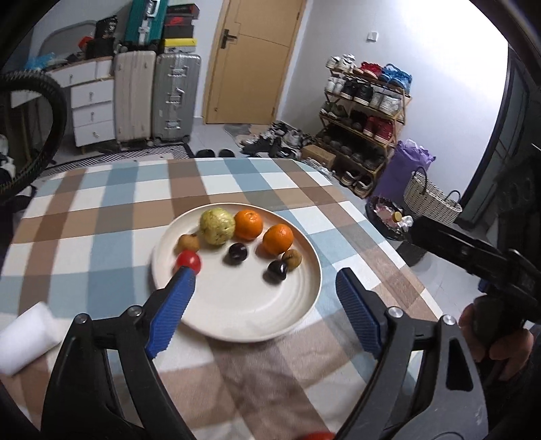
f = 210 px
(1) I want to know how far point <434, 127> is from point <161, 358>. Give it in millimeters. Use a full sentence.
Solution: Point <161, 358> lies at a distance from point <434, 127> of about 2069 millimeters.
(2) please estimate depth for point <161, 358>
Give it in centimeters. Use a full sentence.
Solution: The range from the camera to point <161, 358> is 16.0 centimeters.
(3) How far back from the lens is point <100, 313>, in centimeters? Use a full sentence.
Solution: The distance between the lens and point <100, 313> is 16.9 centimeters.
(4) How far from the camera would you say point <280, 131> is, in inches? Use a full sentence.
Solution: Point <280, 131> lies at roughly 98.4 inches from the camera.
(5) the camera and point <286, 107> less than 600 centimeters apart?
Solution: Yes
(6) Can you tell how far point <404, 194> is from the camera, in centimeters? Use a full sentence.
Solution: Looking through the camera, point <404, 194> is about 107.5 centimeters away.
